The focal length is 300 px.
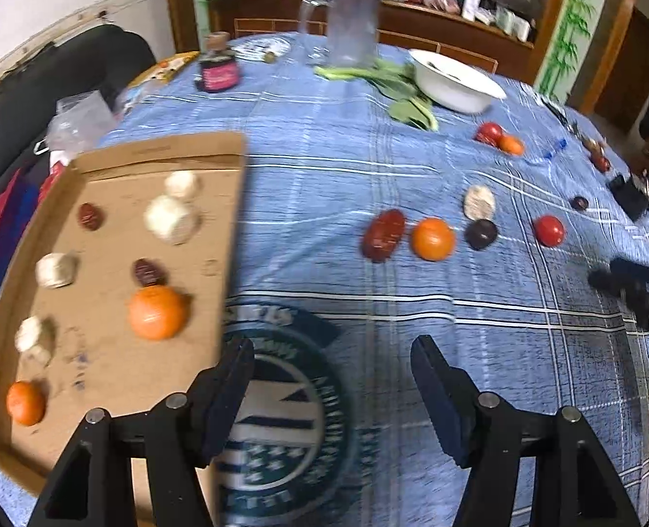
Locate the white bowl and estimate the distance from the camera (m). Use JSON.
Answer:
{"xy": [457, 84], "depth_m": 0.302}

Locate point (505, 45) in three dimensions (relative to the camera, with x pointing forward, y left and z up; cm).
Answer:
(62.1, -56.1, 68.4)

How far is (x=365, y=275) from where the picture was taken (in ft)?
0.685

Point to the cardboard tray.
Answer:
(233, 206)

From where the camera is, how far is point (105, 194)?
23.8cm

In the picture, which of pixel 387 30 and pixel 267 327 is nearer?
pixel 267 327

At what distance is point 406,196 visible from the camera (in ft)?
0.827

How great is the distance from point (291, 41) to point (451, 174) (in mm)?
462

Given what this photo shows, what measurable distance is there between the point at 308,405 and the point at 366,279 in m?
0.093

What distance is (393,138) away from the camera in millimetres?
298

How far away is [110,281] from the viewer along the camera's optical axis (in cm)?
18.8

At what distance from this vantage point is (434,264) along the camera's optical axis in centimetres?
21.6

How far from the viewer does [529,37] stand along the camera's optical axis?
0.570 meters

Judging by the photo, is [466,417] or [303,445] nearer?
[466,417]

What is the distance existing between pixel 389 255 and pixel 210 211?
0.483 ft

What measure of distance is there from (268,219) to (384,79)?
0.958ft

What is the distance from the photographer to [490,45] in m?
0.644

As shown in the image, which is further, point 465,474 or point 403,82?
point 403,82

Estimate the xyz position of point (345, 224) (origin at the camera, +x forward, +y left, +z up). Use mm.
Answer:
(230, -16, 30)
